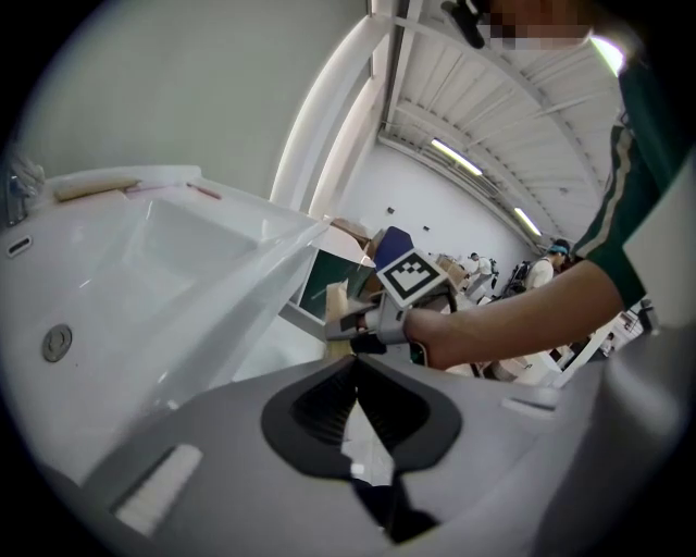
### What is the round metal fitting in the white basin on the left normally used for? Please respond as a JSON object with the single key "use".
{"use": "draining water from the basin"}

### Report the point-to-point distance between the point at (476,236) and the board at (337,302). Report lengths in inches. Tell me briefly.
approx 211.7 inches

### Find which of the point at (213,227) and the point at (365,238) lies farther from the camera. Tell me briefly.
the point at (365,238)

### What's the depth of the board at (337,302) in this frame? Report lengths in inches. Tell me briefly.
10.6 inches or so.

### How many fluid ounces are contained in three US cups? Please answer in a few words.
24 US fluid ounces

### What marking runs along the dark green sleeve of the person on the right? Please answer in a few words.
Light-coloured stripes

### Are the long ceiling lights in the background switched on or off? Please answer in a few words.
Switched on

